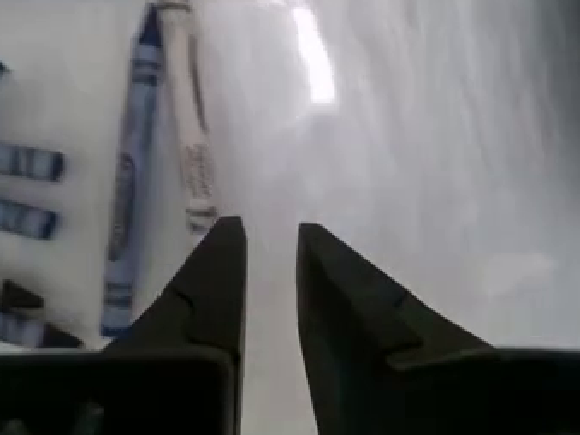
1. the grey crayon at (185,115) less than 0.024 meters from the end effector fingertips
Nope.
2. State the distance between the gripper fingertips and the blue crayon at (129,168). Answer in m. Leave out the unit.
0.054
